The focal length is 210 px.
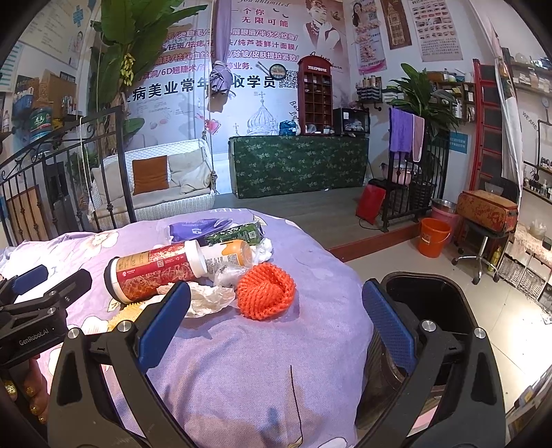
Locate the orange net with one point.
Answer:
(265, 293)

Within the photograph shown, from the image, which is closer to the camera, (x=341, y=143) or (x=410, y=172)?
(x=410, y=172)

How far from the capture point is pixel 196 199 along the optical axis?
1440 millimetres

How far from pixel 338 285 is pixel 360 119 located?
10.002 ft

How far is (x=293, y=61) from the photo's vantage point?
2348mm

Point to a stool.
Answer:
(483, 248)

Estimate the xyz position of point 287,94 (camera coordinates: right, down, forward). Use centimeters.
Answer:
(13.9, -176.9, 252.6)

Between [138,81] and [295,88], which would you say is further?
[295,88]

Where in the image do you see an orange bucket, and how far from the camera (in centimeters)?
(432, 237), 134.4 centimeters

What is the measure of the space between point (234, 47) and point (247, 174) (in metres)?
1.808

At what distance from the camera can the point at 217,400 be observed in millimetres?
151

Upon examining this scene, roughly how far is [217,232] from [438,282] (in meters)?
0.512

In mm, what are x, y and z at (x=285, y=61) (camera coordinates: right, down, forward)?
(103, -2243, 2316)

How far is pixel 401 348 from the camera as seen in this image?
62 mm

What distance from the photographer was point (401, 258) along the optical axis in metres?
1.430

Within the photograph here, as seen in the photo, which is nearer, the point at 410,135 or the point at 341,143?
the point at 410,135

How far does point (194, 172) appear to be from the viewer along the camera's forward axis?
1666 mm

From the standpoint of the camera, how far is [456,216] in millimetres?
1384

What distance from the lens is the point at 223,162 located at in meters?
2.620

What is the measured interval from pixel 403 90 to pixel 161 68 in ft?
9.631

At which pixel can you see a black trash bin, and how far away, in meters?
(424,303), 0.390 meters
